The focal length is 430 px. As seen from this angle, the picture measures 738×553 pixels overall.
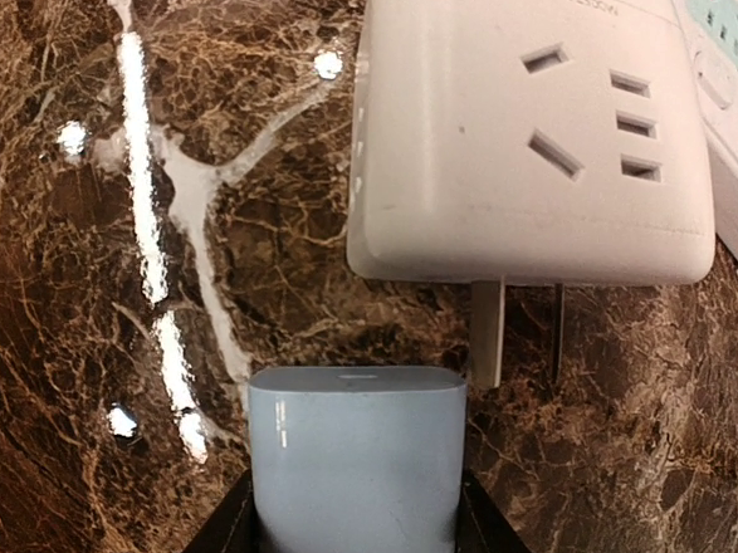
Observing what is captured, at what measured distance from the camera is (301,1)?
0.335 ft

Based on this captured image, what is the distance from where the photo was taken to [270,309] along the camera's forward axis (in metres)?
0.099

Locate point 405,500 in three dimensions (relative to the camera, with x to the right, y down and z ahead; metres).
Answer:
(0.007, 0.041, 0.071)

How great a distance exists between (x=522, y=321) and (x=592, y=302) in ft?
0.076

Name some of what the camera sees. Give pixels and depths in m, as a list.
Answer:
- white adapter [526,135]: 0.047 m
- pale blue plug [356,461]: 0.070 m

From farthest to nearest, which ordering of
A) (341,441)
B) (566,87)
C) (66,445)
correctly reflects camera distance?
(66,445)
(341,441)
(566,87)

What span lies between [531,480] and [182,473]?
94mm

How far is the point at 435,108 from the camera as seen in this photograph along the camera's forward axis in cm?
4.6

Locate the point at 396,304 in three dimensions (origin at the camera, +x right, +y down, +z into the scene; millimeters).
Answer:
(7, 7, 103)

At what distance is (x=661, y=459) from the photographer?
0.365 ft

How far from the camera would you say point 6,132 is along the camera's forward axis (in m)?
0.091

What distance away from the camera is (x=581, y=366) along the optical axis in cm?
10.8

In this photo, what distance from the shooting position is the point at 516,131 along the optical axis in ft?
0.153

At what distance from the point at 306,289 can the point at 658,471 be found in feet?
0.419

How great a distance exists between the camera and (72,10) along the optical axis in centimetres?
9.4

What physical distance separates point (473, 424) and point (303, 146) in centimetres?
8.2

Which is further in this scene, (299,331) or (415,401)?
(299,331)

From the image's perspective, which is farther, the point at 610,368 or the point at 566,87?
the point at 610,368
